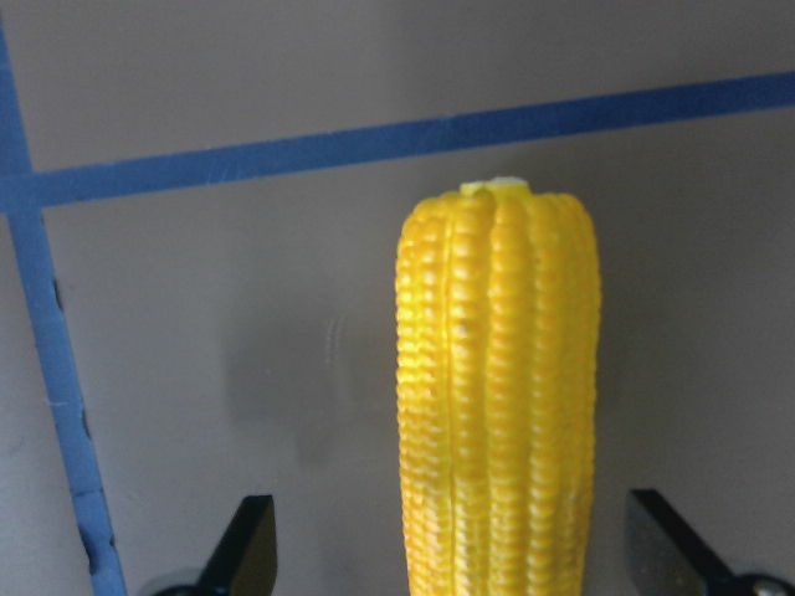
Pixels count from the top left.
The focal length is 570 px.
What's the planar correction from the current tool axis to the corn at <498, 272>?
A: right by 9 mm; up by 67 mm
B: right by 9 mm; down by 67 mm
A
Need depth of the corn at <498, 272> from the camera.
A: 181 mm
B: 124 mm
B
